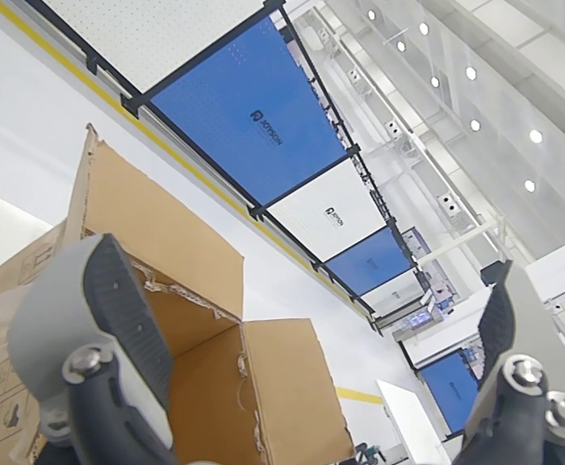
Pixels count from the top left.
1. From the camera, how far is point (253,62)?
about 2600 mm
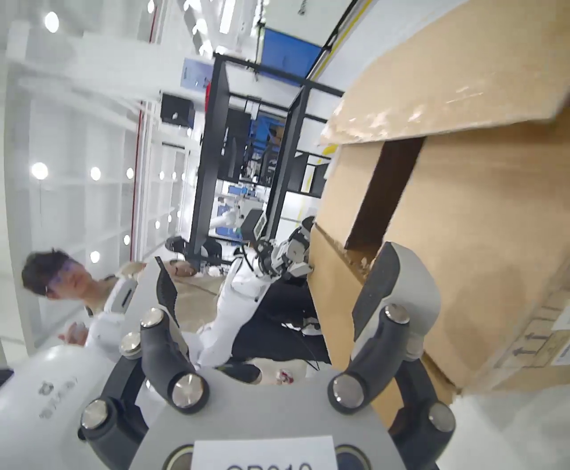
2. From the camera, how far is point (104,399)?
about 65 mm
